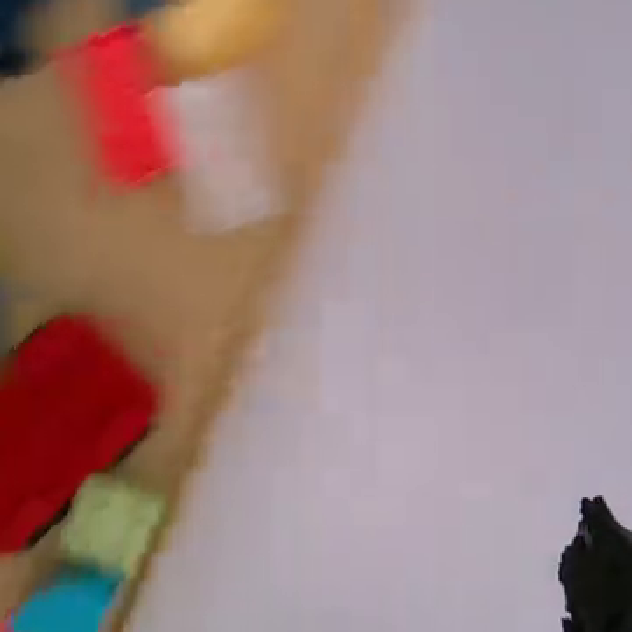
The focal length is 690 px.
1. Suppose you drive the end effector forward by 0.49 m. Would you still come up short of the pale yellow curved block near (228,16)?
no
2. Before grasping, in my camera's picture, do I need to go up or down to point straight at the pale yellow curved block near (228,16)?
up
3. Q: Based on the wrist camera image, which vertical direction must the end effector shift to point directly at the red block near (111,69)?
up
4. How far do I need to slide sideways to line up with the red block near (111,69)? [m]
left 0.048 m
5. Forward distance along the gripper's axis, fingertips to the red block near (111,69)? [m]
0.230 m
